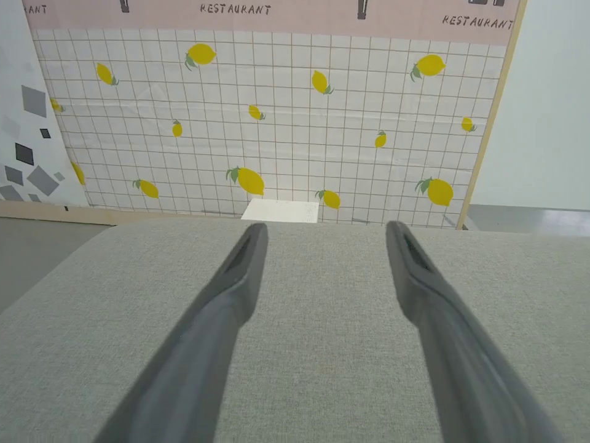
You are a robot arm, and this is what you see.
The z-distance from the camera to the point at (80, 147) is 94 centimetres.
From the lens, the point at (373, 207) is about 93 centimetres away.
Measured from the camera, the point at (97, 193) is 102 centimetres away.
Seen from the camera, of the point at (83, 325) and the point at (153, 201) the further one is the point at (153, 201).
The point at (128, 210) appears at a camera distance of 104 centimetres.
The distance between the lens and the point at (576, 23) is 74 centimetres.
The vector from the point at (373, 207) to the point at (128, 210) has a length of 81 centimetres.
